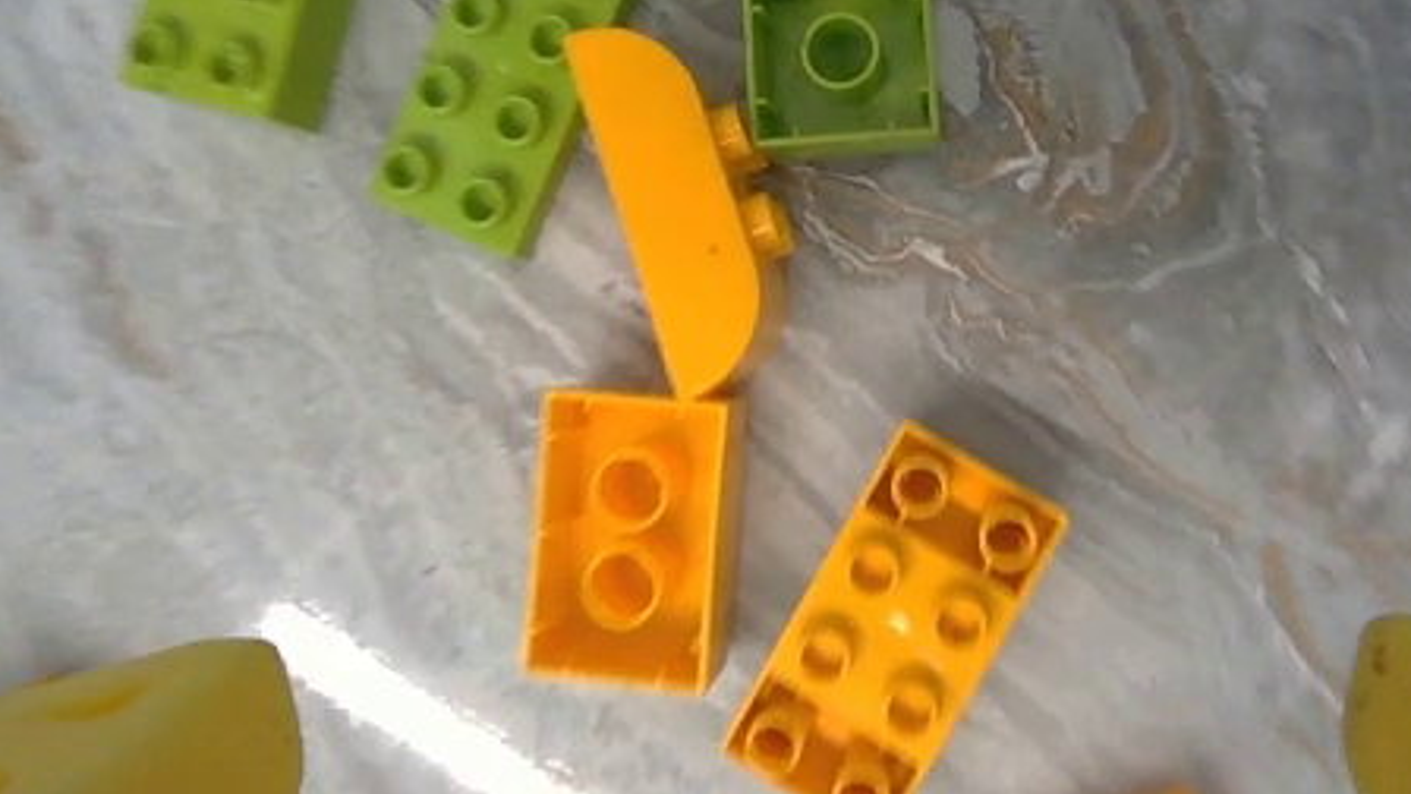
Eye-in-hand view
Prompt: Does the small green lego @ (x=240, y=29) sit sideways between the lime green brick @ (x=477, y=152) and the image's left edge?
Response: Yes.

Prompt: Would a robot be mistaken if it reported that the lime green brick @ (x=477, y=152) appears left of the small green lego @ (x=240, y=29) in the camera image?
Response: Yes.

